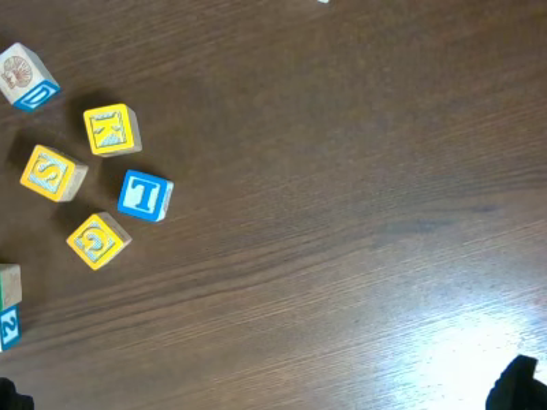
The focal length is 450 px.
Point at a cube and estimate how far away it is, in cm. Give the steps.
Location: (26, 82)
Opposite edges: (3, 93), (42, 63)
Apparent size = √((42 - 3)² + (93 - 63)²) = 49 px
Physical size ≈ 3.4 cm
Distance = focal length · physical size / apparent size = 450 · 3.4 / 49 = 31.2 cm
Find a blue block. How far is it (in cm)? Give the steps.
Location: (145, 197)
Opposite edges: (122, 190), (167, 203)
Apparent size = √((167 - 122)² + (203 - 190)²) = 47 px
Physical size ≈ 3.3 cm
Distance = focal length · physical size / apparent size = 450 · 3.3 / 47 = 31.6 cm
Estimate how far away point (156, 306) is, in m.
0.35
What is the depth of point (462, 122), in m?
0.34
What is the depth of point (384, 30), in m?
0.33
